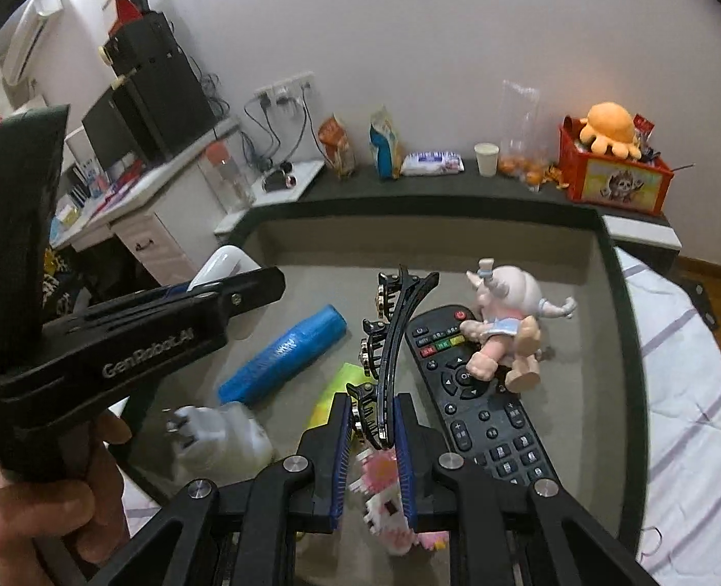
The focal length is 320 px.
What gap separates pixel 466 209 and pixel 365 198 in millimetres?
73

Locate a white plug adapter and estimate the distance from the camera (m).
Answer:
(222, 437), 0.138 m

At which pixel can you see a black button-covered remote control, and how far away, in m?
[471,399], 0.147 m

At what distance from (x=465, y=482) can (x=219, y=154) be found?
106.8cm

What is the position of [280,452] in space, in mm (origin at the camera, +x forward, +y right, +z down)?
(168, -49, 94)

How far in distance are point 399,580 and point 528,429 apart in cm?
9.9

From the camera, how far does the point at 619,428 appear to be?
98 millimetres

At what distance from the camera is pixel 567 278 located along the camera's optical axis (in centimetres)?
19.3

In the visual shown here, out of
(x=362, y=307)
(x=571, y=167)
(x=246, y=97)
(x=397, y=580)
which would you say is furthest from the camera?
(x=246, y=97)

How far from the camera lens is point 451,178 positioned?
2.922 ft

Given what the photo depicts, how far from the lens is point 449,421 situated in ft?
0.467

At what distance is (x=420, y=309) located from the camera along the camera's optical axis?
21.2 cm

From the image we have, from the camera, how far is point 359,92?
886 mm

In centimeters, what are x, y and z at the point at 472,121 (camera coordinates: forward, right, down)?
(84.8, 34.3, -54.7)

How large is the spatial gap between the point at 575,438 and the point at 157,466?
0.256m

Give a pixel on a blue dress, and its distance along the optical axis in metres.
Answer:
[504, 327], 0.143 metres

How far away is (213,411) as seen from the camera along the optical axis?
0.149 meters

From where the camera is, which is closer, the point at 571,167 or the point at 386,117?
the point at 571,167

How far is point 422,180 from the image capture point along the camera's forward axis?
91.8 centimetres

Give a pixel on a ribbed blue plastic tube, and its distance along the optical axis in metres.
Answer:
(284,355), 0.197 metres
